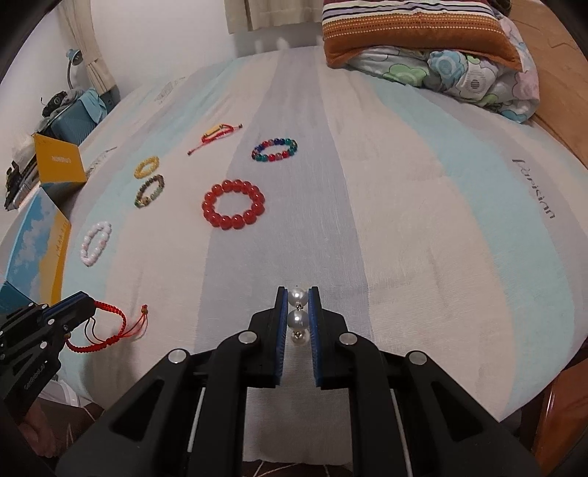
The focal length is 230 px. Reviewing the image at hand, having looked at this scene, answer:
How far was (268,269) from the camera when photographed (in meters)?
0.20

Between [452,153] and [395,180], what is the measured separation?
0.474ft

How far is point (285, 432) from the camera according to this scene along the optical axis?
4.73 inches

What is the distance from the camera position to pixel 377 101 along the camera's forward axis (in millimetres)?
431

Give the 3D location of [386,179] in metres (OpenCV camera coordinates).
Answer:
(0.104, -0.073, 0.255)

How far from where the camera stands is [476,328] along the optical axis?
14.2cm

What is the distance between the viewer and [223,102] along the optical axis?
51.0 centimetres

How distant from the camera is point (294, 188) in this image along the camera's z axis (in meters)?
0.26

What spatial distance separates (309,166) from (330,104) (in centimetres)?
24.5

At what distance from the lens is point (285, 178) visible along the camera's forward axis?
26.9cm

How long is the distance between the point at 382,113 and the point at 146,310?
19.49 inches

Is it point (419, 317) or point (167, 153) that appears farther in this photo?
point (167, 153)

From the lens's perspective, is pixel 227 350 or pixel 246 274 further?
pixel 246 274

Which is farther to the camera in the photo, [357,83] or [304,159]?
[357,83]

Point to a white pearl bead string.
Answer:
[297,318]

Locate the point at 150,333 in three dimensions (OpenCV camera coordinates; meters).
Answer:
(-0.144, 0.090, 0.168)

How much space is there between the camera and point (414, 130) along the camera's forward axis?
329 mm

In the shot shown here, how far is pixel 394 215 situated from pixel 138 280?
0.946 feet
